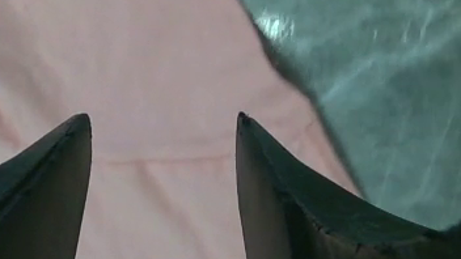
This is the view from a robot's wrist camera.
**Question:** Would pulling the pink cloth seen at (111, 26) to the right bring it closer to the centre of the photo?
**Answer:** Yes

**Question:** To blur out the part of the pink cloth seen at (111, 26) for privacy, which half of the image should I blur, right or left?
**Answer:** Left

